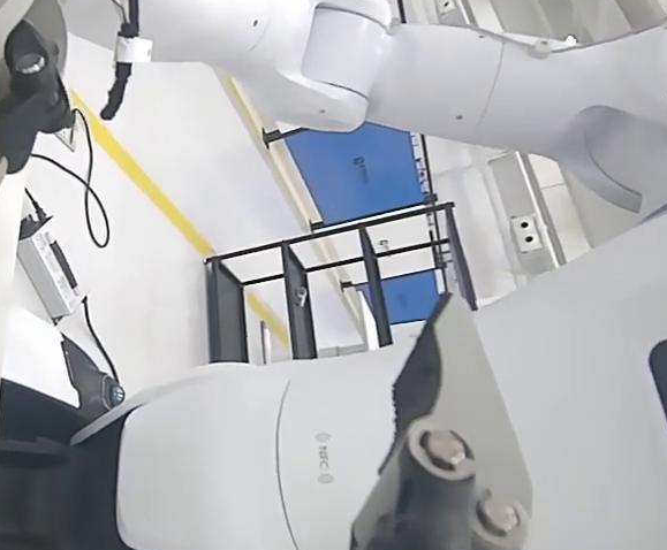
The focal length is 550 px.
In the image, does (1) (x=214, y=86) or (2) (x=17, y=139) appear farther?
(1) (x=214, y=86)

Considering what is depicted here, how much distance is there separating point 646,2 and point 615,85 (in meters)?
4.901

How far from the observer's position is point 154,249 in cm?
207.1

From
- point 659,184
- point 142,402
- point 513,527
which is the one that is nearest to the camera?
point 513,527

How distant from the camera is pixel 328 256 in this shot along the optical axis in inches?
149.78

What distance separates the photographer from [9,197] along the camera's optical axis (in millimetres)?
467

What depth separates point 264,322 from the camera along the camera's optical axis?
10.024ft

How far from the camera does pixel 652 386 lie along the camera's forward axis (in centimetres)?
35.7

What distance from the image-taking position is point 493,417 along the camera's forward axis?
0.104 metres

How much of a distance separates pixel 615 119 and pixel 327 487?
352 mm

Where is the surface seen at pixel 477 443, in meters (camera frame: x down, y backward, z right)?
(0.027, -0.099, 0.022)

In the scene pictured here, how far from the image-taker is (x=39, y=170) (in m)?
1.431

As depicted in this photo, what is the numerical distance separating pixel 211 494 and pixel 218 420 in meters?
0.064

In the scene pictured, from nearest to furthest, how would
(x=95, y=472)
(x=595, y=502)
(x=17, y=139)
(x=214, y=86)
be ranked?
(x=17, y=139)
(x=595, y=502)
(x=95, y=472)
(x=214, y=86)

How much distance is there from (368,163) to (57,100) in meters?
4.124

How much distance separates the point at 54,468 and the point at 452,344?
0.795 meters

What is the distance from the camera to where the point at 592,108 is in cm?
48.6

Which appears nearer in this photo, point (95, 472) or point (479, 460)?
point (479, 460)

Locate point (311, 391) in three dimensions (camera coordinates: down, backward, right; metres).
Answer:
(0.099, -0.488, -0.018)

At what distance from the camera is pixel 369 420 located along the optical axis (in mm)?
449

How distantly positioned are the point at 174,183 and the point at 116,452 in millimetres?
1880

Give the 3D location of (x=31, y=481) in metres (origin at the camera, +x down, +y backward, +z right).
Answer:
(0.298, -0.697, -0.412)

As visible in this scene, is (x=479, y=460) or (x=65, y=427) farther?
(x=65, y=427)
